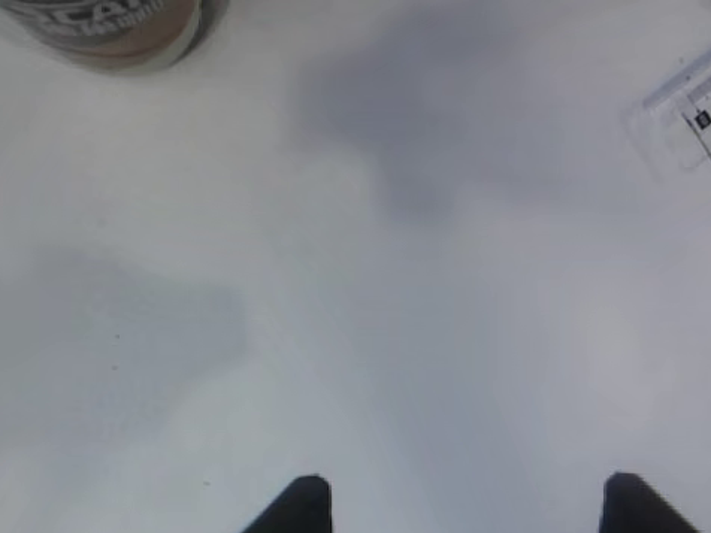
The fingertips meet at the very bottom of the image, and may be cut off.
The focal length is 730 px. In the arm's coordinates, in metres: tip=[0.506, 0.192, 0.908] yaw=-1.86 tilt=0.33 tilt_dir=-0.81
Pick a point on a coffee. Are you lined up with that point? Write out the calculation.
Coffee: pixel (103, 33)
Where the gripper would land: (396, 392)
Gap right in the picture ≈ -0.079 m
Gap up in the picture ≈ 0.101 m
Picture right, in the arm's axes = (cos(yaw), sin(yaw)) = (cos(-1.86), sin(-1.86)) = (-0.285, -0.958)
Picture up, in the arm's axes = (-sin(yaw), cos(yaw)) = (0.958, -0.285)
Move = gap right × picture right + gap up × picture up = -0.079 × (-0.285, -0.958) + 0.101 × (0.958, -0.285) = (0.119, 0.047) m
New position = tip + move = (0.506, 0.192) + (0.119, 0.047) = (0.625, 0.239) m
Length of the move = √(0.119² + 0.047²) = 0.128 m
Lined up (within 0.02 m)? 0.128 ≥ 0.02, so no
